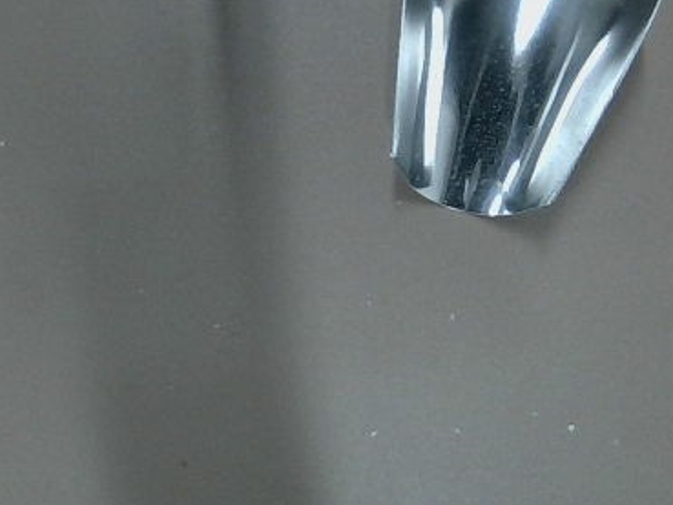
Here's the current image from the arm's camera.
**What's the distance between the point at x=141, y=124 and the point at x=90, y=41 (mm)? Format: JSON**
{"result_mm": 42}

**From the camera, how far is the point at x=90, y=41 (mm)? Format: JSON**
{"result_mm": 362}

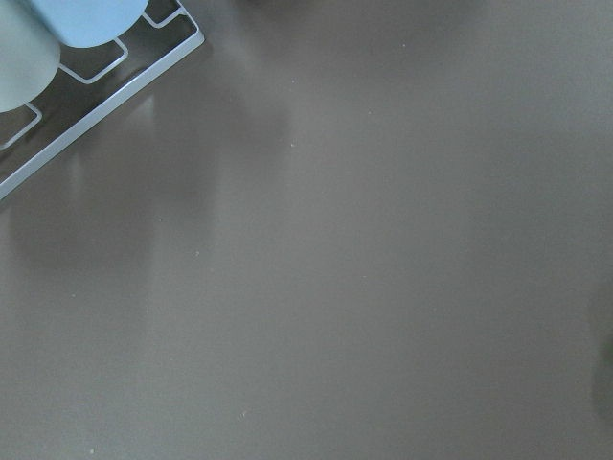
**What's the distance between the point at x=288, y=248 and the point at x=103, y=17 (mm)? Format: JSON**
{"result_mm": 196}

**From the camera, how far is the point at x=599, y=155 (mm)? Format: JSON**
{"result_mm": 328}

